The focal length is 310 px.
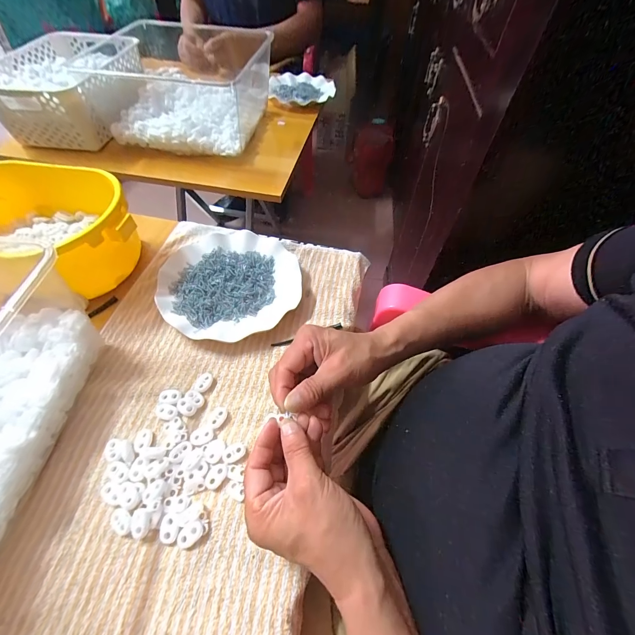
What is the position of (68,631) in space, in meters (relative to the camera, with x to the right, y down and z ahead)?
(-0.190, 0.239, 0.233)

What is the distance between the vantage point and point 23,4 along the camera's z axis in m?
0.982

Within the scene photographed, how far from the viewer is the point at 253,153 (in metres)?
0.643

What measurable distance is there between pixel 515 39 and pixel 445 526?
20.04 inches

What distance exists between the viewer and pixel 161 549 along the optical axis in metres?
0.261

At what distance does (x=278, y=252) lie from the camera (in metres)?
0.443

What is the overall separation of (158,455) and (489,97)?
59.5 cm

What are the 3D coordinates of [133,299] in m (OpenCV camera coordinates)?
(-0.248, -0.025, 0.413)

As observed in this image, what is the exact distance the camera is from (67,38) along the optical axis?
2.225 ft

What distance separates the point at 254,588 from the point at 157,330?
0.286 m

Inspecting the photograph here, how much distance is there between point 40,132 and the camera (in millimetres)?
590

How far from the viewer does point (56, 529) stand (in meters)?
0.268

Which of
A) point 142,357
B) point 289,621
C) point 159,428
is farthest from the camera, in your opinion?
point 142,357

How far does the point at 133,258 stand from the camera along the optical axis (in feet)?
1.358

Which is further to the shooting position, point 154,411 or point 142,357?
point 142,357

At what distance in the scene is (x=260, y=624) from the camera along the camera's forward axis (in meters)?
0.237

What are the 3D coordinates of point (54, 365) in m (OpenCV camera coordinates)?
(-0.260, 0.048, 0.302)

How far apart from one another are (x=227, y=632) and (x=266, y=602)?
0.109ft

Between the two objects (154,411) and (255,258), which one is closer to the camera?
(154,411)

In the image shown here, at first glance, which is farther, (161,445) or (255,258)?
(255,258)

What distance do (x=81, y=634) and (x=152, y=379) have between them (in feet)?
0.670

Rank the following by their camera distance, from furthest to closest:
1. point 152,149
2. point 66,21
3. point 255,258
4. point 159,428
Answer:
1. point 66,21
2. point 152,149
3. point 255,258
4. point 159,428

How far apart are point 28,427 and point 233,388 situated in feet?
0.580
